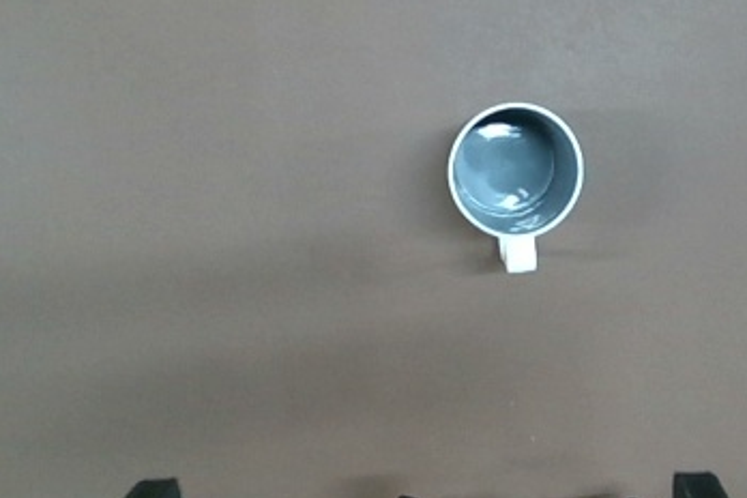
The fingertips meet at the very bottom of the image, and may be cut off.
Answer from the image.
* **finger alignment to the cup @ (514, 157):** 36 mm right, then 31 mm up
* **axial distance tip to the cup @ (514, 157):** 434 mm
